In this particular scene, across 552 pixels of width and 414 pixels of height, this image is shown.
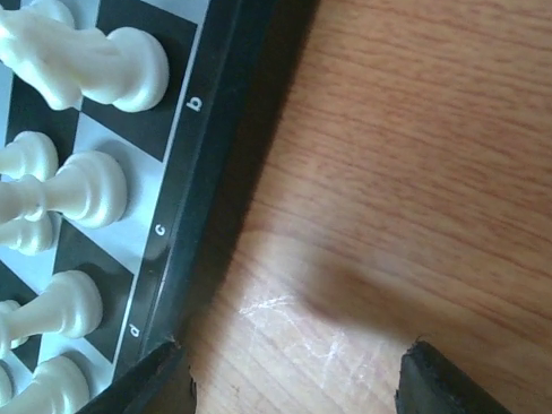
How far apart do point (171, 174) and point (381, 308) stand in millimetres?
57

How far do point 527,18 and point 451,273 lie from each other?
49mm

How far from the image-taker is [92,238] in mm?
123

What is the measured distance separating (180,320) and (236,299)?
0.02 metres

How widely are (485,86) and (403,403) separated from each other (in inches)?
2.58

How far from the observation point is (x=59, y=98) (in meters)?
0.08

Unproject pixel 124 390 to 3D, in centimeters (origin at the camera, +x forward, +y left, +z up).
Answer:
(6.9, 2.3, -2.9)

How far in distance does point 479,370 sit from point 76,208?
9.6 cm

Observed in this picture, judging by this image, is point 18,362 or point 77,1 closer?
point 77,1

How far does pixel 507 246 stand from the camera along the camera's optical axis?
83 millimetres

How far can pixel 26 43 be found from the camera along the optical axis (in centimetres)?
7.9

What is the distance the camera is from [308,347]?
111 mm

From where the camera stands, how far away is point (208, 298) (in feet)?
0.42

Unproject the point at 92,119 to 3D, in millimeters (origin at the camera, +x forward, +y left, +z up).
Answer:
(115, 47, 22)

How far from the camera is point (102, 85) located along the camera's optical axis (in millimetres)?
90

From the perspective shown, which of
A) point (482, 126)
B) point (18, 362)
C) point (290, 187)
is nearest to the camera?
point (482, 126)

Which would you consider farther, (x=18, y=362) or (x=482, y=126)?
(x=18, y=362)

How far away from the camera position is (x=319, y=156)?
0.331 ft

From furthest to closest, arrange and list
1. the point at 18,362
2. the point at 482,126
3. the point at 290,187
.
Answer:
1. the point at 18,362
2. the point at 290,187
3. the point at 482,126

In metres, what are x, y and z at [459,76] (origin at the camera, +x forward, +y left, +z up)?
(0.082, -0.035, 0.025)

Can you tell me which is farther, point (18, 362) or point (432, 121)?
point (18, 362)

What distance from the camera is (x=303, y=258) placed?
0.353 feet

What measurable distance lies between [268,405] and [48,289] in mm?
68
